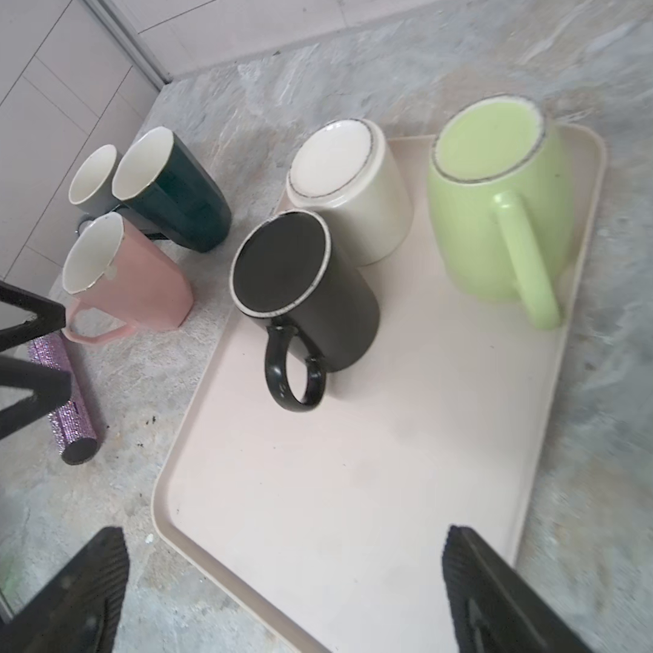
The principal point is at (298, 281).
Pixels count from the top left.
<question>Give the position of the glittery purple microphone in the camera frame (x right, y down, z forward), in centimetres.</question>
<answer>(-22.2, 10.2, 43.2)</answer>
